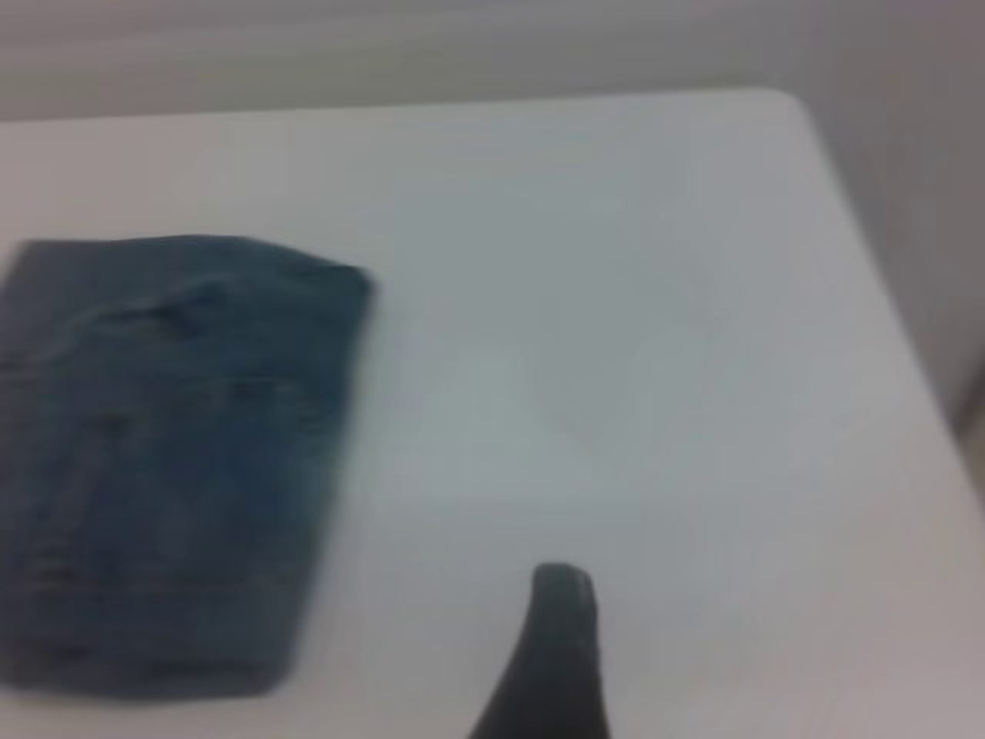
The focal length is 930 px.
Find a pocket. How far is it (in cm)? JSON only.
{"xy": [190, 491], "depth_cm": 47.6}
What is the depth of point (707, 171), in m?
0.66
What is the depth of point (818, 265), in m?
0.60
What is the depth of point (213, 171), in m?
0.69
